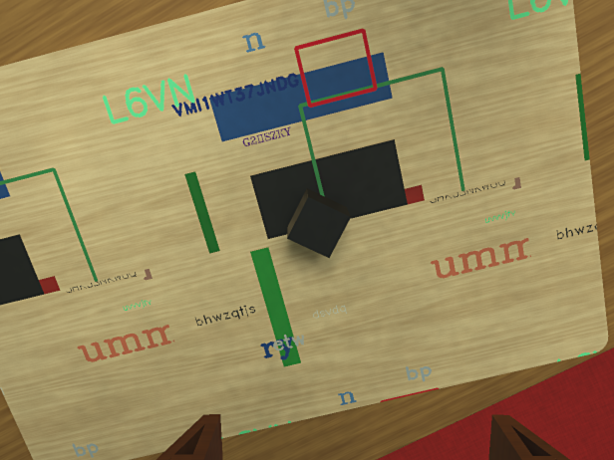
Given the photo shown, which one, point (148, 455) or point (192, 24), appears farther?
point (148, 455)

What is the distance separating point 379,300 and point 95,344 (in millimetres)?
232

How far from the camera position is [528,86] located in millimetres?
368

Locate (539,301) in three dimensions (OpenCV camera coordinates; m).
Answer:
(0.187, 0.057, 0.411)

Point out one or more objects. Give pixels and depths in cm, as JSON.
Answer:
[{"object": "cube", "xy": [318, 223], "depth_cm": 35.6}]

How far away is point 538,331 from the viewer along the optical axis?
16.45 inches

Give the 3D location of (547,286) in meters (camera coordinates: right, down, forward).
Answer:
(0.191, 0.045, 0.408)

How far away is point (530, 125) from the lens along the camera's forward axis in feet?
1.23

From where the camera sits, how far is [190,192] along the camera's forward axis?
15.06 inches

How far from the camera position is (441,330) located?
416mm

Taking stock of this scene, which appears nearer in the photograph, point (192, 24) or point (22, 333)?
point (192, 24)

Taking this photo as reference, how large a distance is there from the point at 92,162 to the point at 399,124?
22.6cm

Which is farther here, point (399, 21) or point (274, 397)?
point (274, 397)

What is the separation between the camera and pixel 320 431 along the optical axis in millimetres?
441

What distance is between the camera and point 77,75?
359 mm

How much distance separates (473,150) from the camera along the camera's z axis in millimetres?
379

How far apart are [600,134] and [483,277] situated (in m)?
0.14

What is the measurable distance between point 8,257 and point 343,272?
0.848ft
